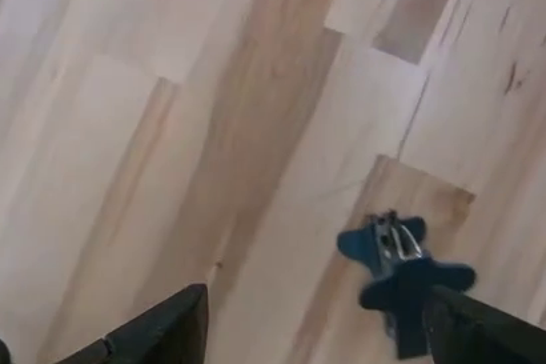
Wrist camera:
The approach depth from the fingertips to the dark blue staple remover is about 6.4 cm.
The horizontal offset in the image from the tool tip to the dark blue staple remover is 3.7 cm to the right.
